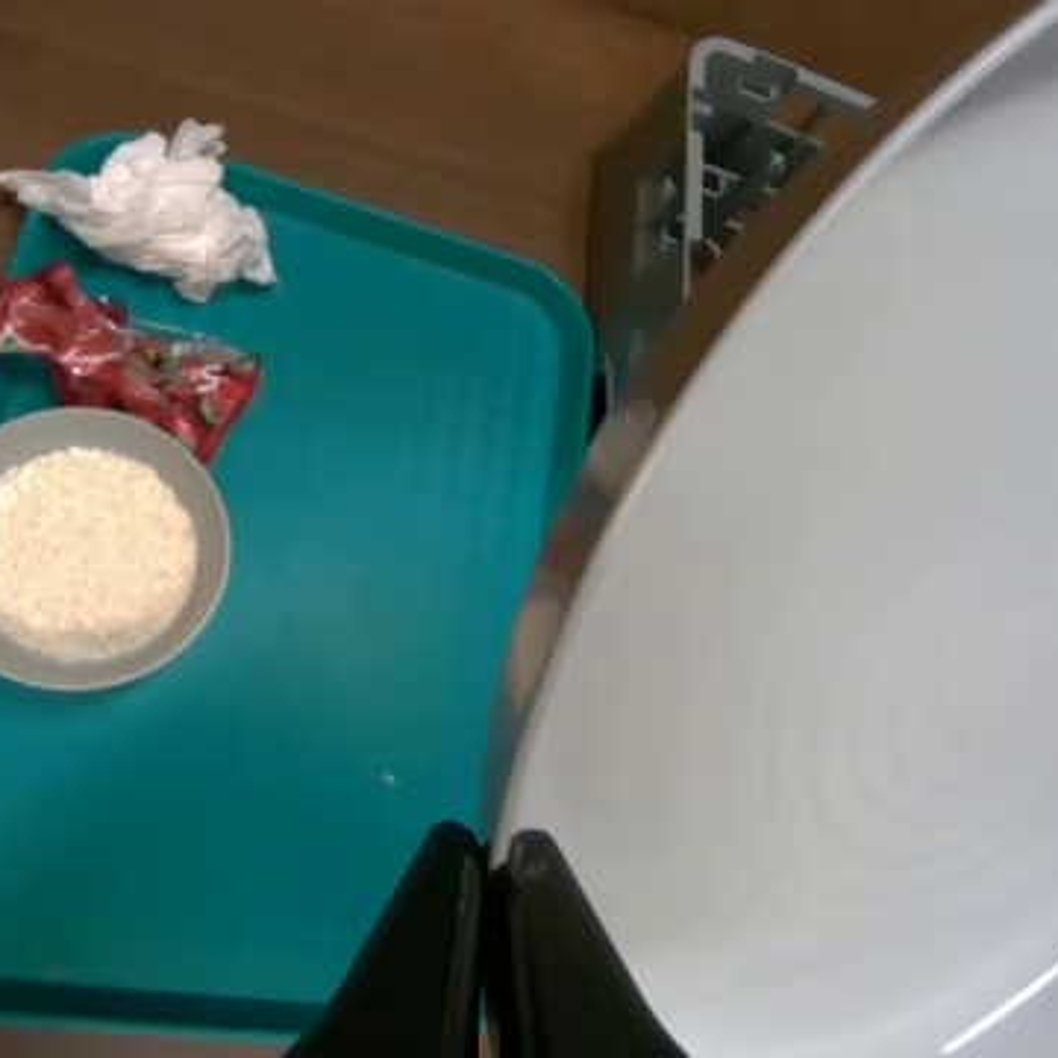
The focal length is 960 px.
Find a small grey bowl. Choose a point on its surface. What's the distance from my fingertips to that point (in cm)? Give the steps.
Where the fingertips would meet: at (481, 869), depth ≈ 9.5 cm
Small grey bowl: at (86, 427), depth ≈ 42.3 cm
Forward = object depth − fingertip depth = 42.3 − 9.5 = 32.8 cm
Right of the fingertips ≈ -17.9 cm
Down from the fingertips ≈ -8.0 cm
Distance = √(forward² + right² + down²) = √(32.8² + (-17.9)² + (-8.0)²) = 38.2 cm
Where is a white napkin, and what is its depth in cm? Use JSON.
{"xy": [151, 210], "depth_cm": 45.0}
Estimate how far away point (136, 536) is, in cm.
43.4
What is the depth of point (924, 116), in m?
0.076
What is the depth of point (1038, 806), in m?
0.159
